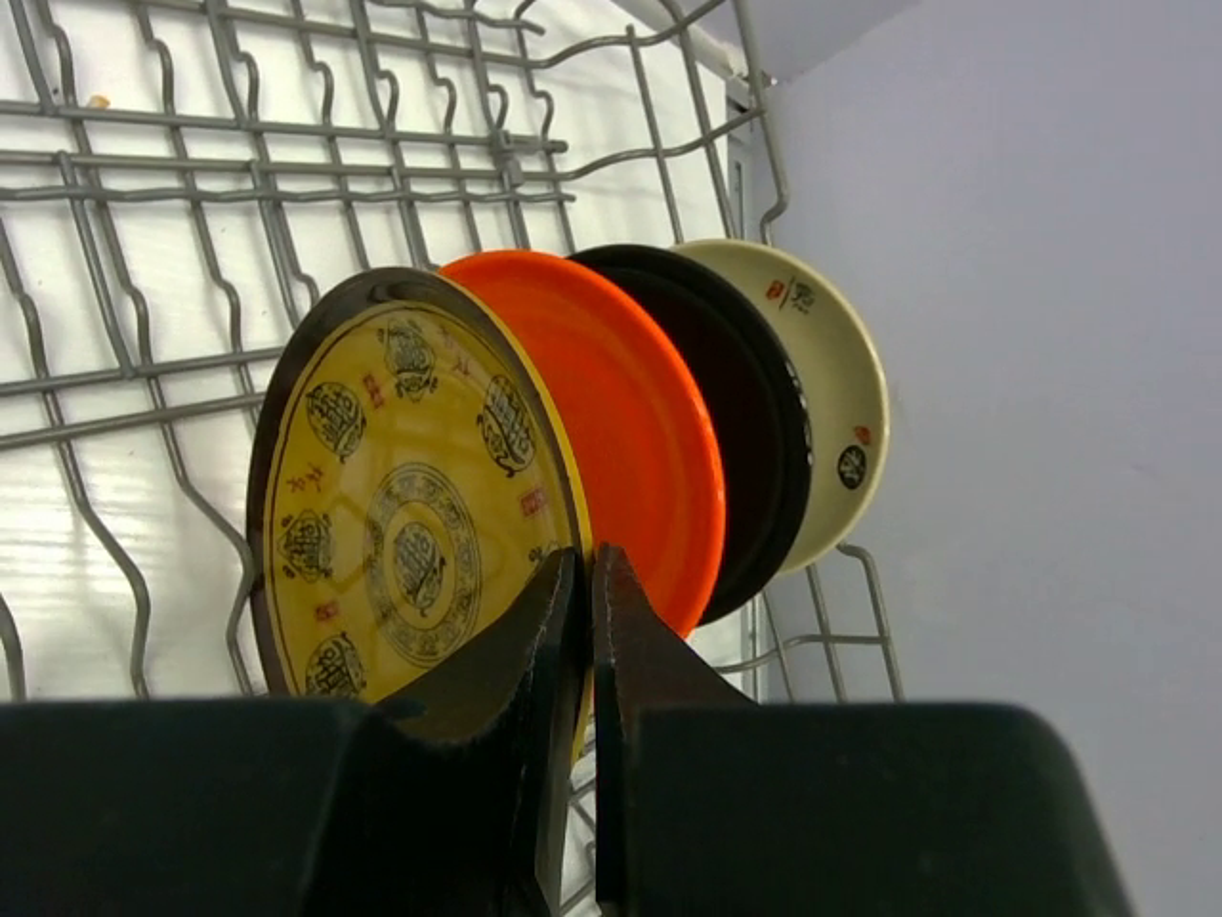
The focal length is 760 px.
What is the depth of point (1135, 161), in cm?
36.8
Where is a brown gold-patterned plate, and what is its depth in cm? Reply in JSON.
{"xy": [413, 491], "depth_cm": 18.9}
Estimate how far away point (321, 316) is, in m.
0.199
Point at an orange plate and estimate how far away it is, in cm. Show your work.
Position in the image: (625, 392)
Edge pixels: (526, 253), (714, 581)
Size in the image = √((714 − 526)² + (581 − 253)²) = 378 px
Actual size ≈ 11.3 cm
Depth = focal length × actual size / size in the image = 760 × 11.3 / 378 = 22.7 cm
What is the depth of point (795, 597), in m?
0.473
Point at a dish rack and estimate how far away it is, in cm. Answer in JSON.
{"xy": [214, 157], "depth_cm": 26.6}
